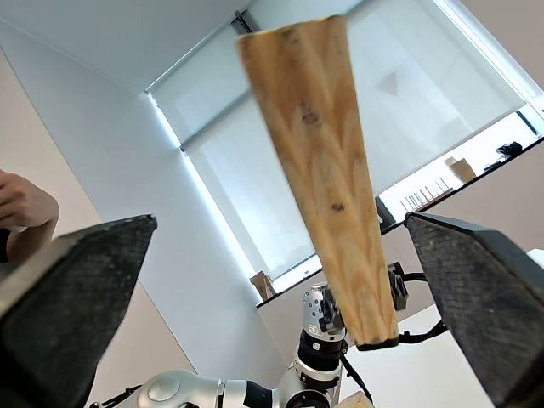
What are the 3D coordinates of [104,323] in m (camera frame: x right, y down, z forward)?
(-0.045, 0.029, 0.067)

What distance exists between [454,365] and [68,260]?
725 millimetres

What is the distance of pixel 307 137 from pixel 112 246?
80mm

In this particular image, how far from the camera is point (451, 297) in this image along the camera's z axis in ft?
0.249

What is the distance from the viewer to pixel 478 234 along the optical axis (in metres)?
0.067

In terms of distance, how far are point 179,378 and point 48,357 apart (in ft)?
1.213

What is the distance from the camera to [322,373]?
340mm

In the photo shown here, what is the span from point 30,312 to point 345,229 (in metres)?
0.111

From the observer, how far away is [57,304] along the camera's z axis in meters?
0.054

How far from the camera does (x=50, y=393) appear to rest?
0.055 meters

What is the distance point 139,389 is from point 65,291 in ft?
1.278

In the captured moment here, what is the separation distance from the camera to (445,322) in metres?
0.082

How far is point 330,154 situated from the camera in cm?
11.1

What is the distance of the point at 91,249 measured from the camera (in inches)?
2.45

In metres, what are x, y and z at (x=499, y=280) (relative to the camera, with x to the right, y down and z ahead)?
(0.051, 0.015, 0.059)

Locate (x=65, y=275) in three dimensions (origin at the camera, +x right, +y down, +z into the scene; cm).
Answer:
(-4.6, 1.3, 5.5)

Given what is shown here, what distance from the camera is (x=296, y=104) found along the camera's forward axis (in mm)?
103

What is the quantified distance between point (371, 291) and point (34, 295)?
0.135 meters
